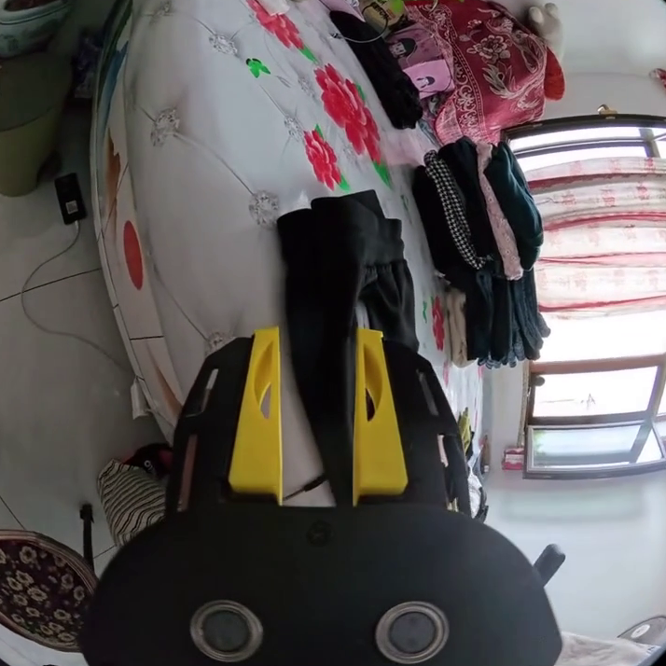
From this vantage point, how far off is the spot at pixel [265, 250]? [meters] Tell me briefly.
Depth: 0.194 m.
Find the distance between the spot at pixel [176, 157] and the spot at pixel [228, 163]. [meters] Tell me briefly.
Straight line: 0.042 m.
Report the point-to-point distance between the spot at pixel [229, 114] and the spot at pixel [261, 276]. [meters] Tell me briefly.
The distance is about 0.147 m.
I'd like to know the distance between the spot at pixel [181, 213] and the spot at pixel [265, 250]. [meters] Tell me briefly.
They're about 0.072 m apart.
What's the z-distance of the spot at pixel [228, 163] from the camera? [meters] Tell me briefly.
The camera is 0.169 m from the spot at pixel [228, 163].
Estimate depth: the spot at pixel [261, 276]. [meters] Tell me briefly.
Estimated at 0.193 m.
